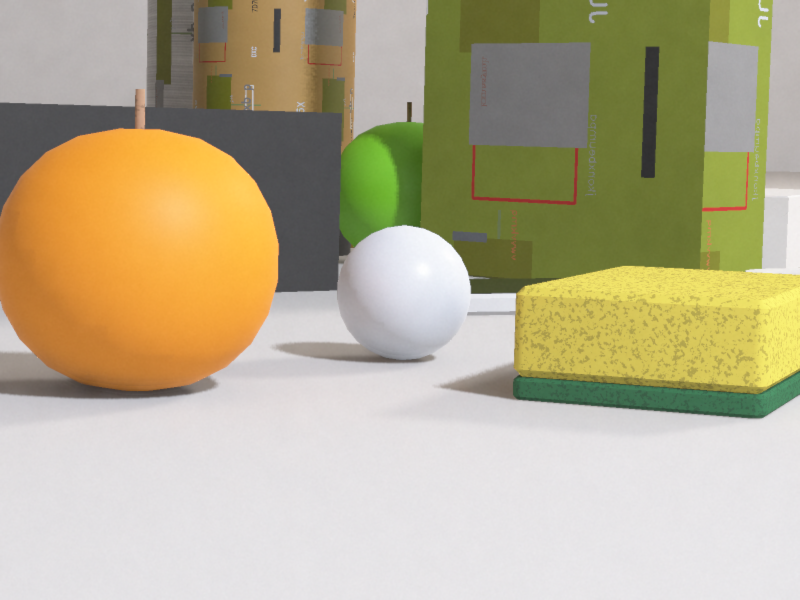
**what is distance between the sponge at x=661, y=341 and the ball at x=403, y=292
Give it in cm. Reply in plain English.**
~10.0 cm

**what is distance between pixel x=581, y=265 and pixel x=612, y=187
Give it in cm. Reply in plain English.**
~3.9 cm

**what is distance between pixel x=383, y=22 and pixel x=195, y=290
Give it in cm. Reply in plain English.**
~350.5 cm

**what is distance between pixel x=441, y=129 and pixel x=46, y=197
Give it in cm. Reply in plain English.**
~46.6 cm

**How far into the scene is the sponge at x=661, y=341, counting from the camera (cm)? Reply in plain English.**
It's roughly 47.4 cm from the lens.

**Could you estimate how far the ball at x=403, y=292 is from the camera (cm)? Reply in plain English.**
Approximately 54.9 cm.

